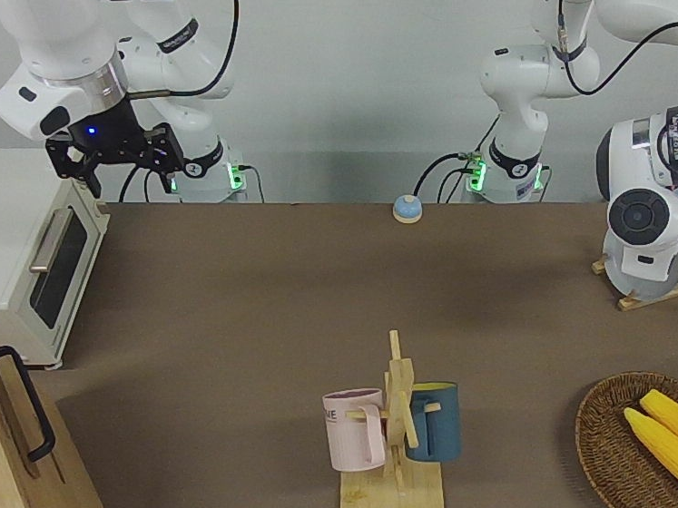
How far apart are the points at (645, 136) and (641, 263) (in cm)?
20.5
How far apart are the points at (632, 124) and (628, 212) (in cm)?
12.6
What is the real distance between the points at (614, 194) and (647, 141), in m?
0.078
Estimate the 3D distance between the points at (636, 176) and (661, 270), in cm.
19.0
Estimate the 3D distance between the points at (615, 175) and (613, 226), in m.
0.069
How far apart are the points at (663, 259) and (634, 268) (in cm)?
4.0
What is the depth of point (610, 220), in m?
0.717
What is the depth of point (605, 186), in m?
0.756
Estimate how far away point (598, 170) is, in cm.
76.2
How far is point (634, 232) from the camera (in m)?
0.702
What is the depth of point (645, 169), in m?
0.702
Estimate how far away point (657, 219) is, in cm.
68.5
